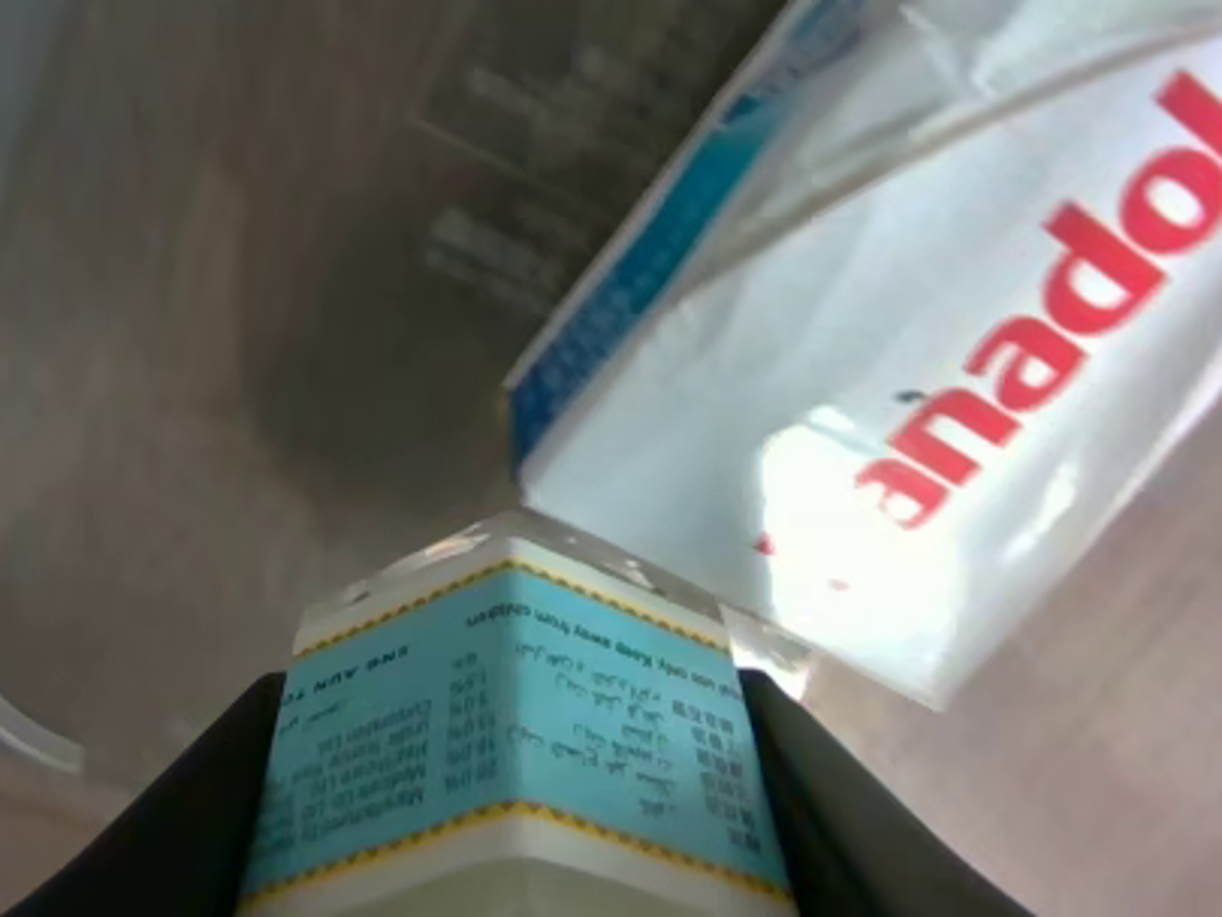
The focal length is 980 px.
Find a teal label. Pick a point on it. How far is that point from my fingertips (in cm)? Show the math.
Where the fingertips would meet: pixel (516, 724), depth ≈ 9.5 cm
Teal label: pixel (511, 704), depth ≈ 6.9 cm
Forward = object depth − fingertip depth = 6.9 − 9.5 = -2.6 cm
Right of the fingertips ≈ 0.0 cm
Down from the fingertips ≈ -1.1 cm
Distance = √(forward² + right² + down²) = √((-2.6)² + 0.0² + (-1.1)²) = 2.8 cm
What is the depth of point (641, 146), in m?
0.099
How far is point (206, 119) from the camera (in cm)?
9.5
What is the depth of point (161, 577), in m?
0.116
